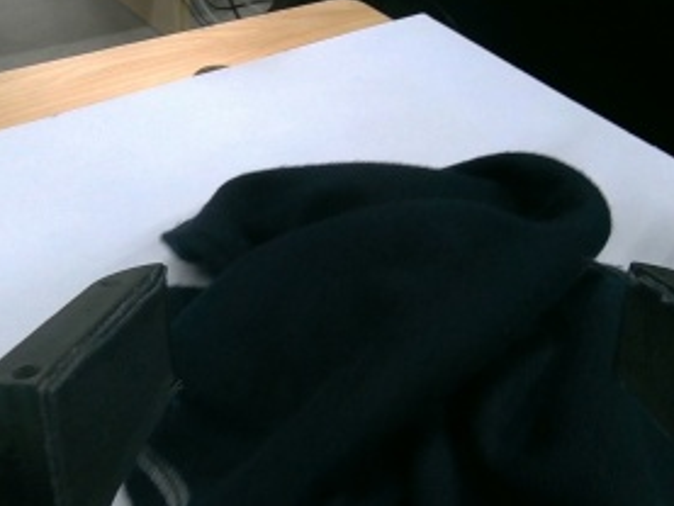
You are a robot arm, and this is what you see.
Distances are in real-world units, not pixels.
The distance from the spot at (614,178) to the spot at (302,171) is 0.285 m.
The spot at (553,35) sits 0.878 m from the camera.
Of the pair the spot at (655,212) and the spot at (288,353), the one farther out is the spot at (655,212).
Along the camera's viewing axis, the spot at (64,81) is 0.396 m out.
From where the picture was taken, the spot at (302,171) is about 0.262 m away.
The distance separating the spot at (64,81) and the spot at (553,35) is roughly 0.781 m.
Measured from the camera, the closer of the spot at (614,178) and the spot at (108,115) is the spot at (108,115).
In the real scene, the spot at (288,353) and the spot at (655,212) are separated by 0.335 m, point to point.
